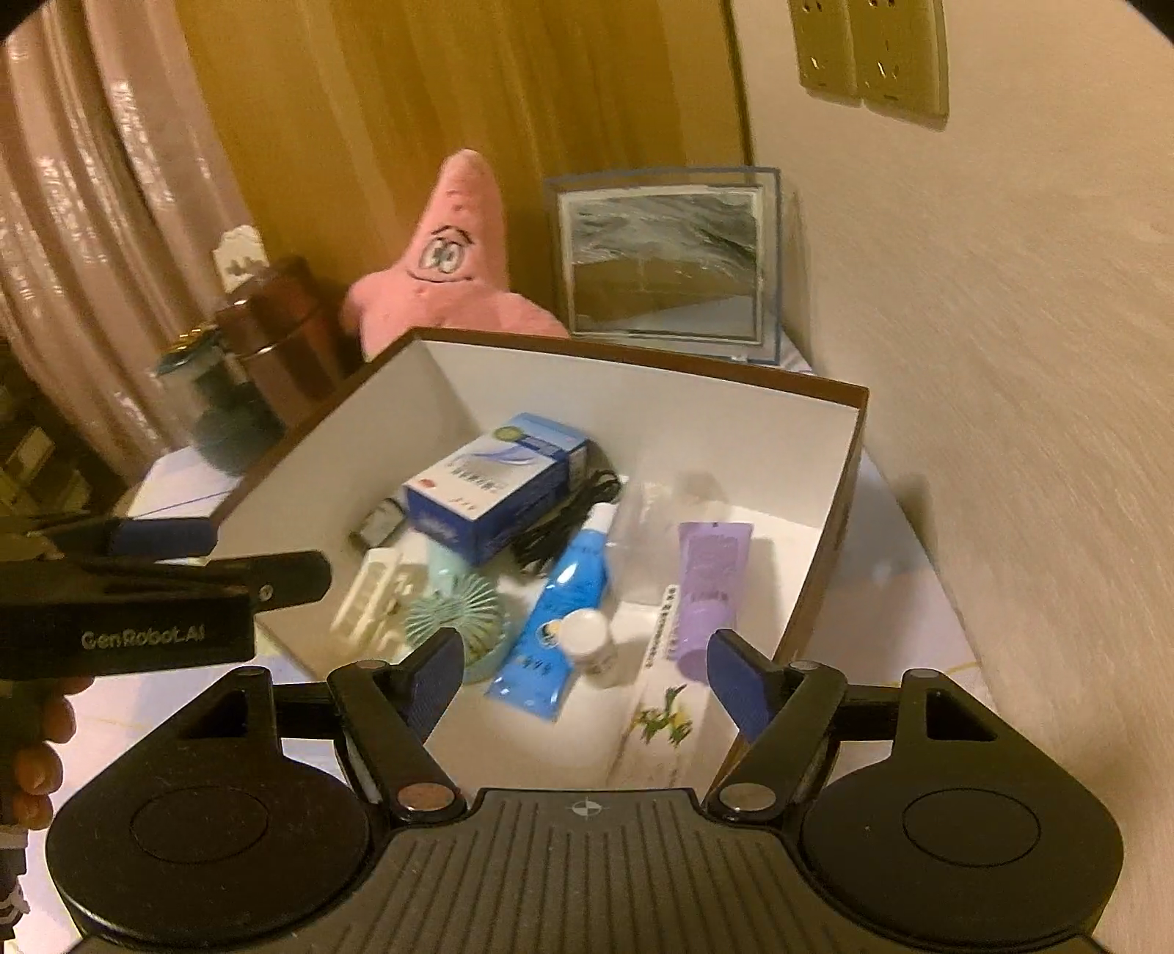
Which way, left or right, would the blue tube at pixel 532,680 travel in the picture if someone kicked it straight at the purple tube at pixel 715,551?
(A) left
(B) right
Answer: B
To narrow the gap between the blue tube at pixel 532,680 and the purple tube at pixel 715,551 by nudging only the purple tube at pixel 715,551, which side of the purple tube at pixel 715,551 do you touch, right or left, in the camera's view?
(A) right
(B) left
Answer: A
